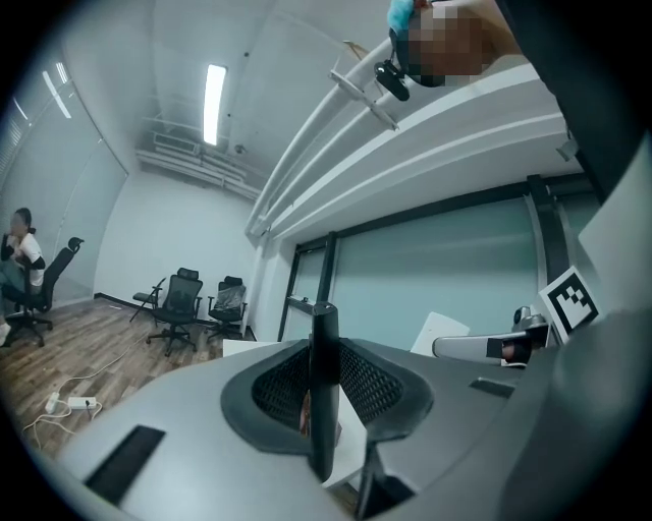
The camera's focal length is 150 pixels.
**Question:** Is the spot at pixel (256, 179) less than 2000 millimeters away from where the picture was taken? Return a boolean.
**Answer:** False

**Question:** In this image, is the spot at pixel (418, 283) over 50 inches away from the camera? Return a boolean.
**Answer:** False

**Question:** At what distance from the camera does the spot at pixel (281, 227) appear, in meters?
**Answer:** 2.380

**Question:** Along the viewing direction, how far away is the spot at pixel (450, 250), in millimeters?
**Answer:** 782

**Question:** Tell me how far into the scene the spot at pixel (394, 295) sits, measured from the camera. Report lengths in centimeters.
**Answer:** 103.4

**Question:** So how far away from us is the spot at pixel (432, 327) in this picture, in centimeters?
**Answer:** 16.0

